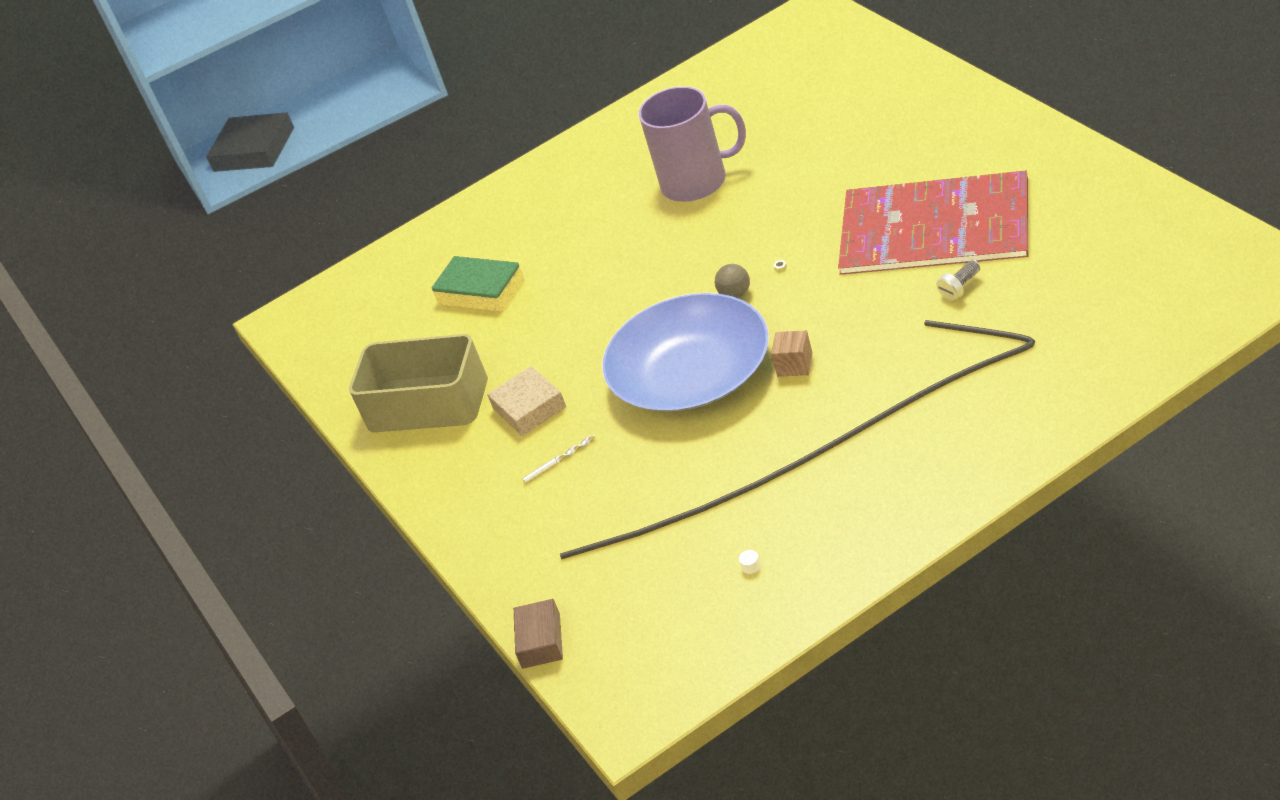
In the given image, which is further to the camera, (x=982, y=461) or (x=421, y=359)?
(x=421, y=359)

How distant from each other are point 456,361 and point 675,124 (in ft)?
1.359

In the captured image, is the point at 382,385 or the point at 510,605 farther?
the point at 382,385

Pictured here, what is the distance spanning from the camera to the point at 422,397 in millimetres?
2006

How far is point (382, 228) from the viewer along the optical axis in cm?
352.9

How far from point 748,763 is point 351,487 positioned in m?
0.908

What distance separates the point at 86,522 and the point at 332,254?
27.93 inches

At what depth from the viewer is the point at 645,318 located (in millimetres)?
2040

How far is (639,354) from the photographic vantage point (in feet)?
6.641

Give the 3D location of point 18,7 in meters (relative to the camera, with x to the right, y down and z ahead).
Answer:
(-1.543, -0.975, 4.616)

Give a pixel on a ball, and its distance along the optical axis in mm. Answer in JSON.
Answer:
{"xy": [732, 280], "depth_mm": 2040}

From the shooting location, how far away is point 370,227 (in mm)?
3541

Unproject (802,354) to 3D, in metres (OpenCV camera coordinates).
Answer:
(0.169, -0.047, 1.929)

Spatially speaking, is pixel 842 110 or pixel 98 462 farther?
pixel 98 462

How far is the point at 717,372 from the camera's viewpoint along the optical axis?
1982mm

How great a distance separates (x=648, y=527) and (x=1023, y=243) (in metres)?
0.526

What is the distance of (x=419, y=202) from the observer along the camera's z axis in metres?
3.562

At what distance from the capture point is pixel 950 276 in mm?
1961
